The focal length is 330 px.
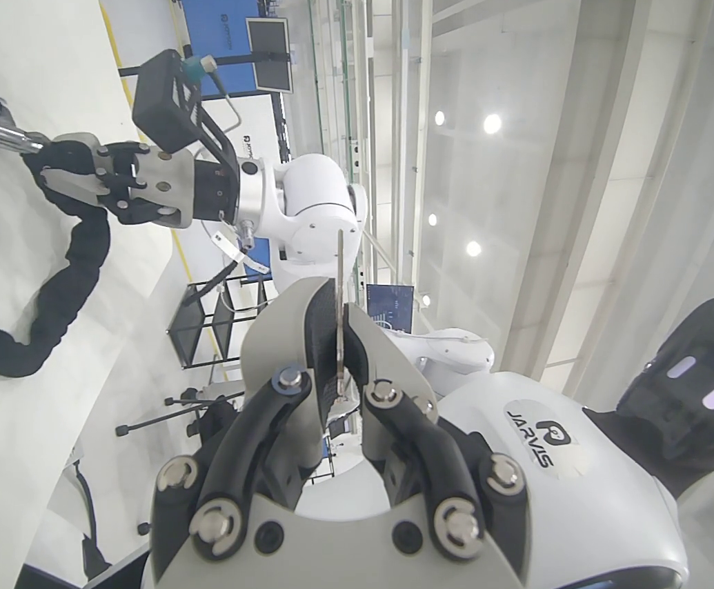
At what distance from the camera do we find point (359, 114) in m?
5.333

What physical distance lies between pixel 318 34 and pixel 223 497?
5970mm

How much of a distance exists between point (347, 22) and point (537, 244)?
416.8 centimetres

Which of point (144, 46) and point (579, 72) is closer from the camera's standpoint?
point (144, 46)

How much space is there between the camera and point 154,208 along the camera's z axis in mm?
277

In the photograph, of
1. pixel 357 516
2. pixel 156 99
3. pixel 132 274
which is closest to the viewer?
pixel 156 99

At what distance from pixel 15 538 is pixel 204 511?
0.887ft

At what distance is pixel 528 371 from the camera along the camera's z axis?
5.850m

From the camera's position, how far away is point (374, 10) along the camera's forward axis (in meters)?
4.609

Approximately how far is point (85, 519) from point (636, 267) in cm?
609.2

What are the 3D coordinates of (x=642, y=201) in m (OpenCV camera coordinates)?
(3.717, -1.216, 4.309)

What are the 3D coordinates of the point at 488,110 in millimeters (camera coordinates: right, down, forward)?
(1777, -2505, 4542)

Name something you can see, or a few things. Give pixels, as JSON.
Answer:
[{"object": "thin metal key", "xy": [340, 269]}]

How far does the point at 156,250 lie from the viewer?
53.5cm

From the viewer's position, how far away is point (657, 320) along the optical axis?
13.939 ft

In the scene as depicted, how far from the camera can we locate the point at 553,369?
5.507m

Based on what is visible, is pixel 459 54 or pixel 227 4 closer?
pixel 227 4

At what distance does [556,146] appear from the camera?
4.281 meters
